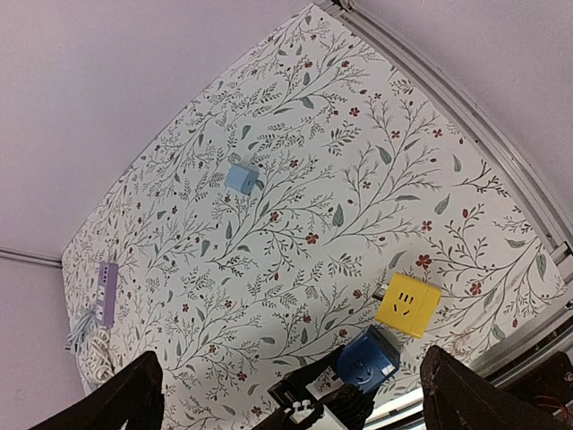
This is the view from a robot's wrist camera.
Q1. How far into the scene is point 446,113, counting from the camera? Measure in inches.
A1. 15.2 inches

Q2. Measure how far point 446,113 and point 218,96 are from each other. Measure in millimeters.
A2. 459 millimeters

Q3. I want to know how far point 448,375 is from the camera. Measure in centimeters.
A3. 7.3 centimeters

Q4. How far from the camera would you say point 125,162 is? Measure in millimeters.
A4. 720 millimeters

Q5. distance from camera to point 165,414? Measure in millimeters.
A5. 499 millimeters

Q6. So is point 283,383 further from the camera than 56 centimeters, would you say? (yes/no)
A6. no

